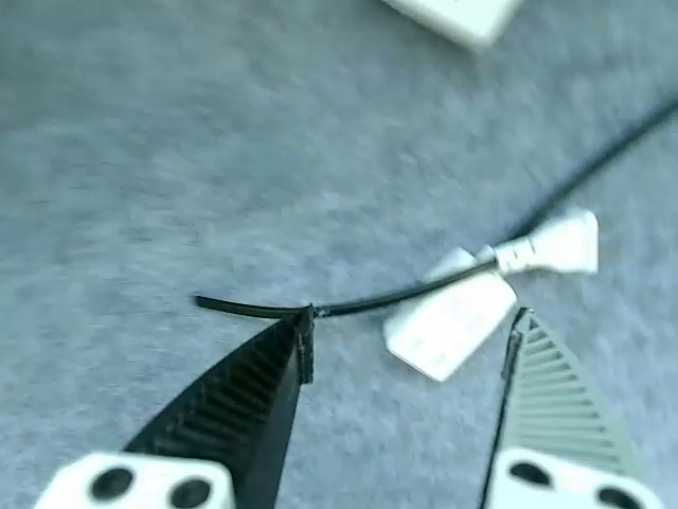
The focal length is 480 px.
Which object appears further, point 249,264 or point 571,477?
point 249,264

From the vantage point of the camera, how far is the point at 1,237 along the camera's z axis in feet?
0.687

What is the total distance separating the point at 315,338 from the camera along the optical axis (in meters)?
0.216

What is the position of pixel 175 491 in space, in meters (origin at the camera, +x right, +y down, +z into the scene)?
(-0.024, 0.035, 0.072)

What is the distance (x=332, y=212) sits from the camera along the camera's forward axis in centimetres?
19.6

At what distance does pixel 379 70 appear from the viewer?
0.582 ft

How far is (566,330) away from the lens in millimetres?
209

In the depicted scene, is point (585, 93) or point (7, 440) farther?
point (7, 440)

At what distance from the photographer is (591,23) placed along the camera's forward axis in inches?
6.60

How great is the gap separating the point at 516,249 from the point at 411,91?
7.2cm

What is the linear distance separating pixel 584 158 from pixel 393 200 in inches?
2.87

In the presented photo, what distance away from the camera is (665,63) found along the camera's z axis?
0.169 meters

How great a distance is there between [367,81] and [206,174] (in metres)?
0.074

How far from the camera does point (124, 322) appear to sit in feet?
0.720

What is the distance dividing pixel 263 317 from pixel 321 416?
0.059 m

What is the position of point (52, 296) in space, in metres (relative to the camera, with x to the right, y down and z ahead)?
(-0.129, 0.019, 0.217)

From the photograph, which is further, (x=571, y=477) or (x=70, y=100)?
(x=70, y=100)

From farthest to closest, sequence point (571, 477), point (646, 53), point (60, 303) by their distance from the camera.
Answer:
point (60, 303) > point (646, 53) > point (571, 477)

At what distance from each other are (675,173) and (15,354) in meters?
0.297

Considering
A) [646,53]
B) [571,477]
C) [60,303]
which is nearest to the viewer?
[571,477]

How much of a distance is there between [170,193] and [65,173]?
0.044 metres

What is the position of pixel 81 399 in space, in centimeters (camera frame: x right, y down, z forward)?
(-12.7, 7.1, 23.6)

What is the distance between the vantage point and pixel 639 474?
2.97 inches
